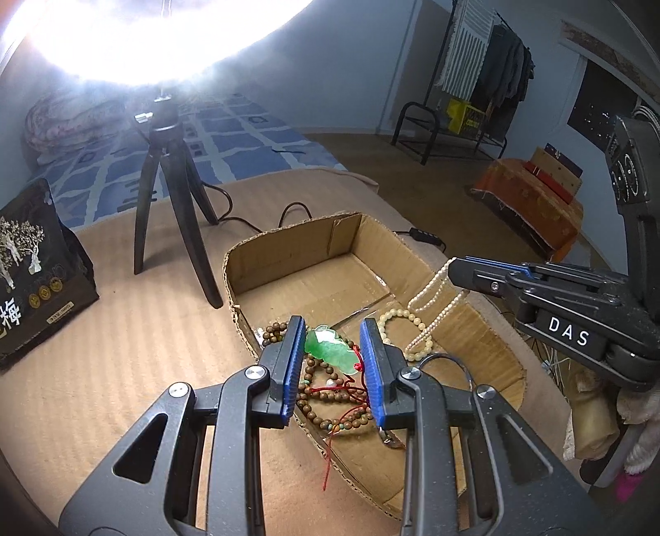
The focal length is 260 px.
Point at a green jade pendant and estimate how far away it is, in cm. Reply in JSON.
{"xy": [324, 343], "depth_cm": 11.7}
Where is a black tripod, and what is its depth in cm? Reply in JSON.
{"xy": [168, 149], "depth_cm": 16.5}
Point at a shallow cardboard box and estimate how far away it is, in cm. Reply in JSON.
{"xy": [340, 270], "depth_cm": 29.3}
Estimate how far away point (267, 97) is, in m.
1.265
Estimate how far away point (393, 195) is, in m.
1.168
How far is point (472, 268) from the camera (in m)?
0.140
